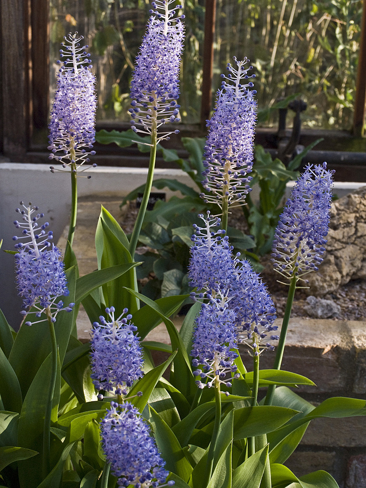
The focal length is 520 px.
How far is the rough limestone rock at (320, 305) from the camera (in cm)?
203.3
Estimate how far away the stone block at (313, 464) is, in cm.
170.9
